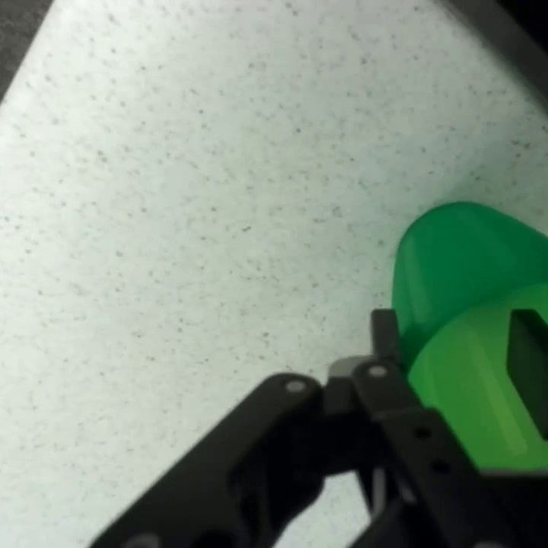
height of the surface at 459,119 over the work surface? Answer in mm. 0mm
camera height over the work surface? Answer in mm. 195mm
